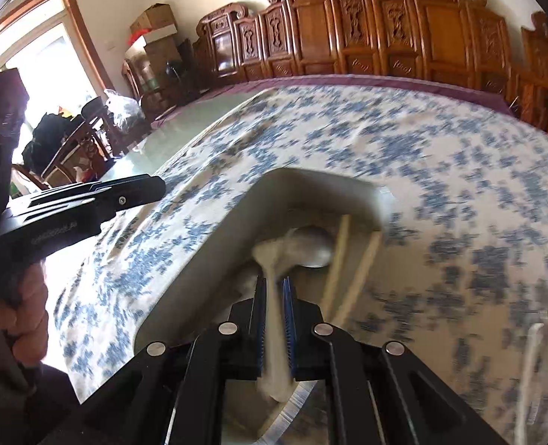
Input: Give the depth of the surface at <342, 182> relative to the camera.
Output: Approximately 19.0 centimetres
Input: farther from camera: the surface at <270, 292> or the surface at <139, 187>?
Output: The surface at <270, 292>
Input: What's the length of the vector from the surface at <342, 182> to the surface at <457, 207>?
Output: Approximately 13.8 centimetres
Input: How far does the camera sit from the surface at <295, 132>?
Output: Approximately 37.5 centimetres
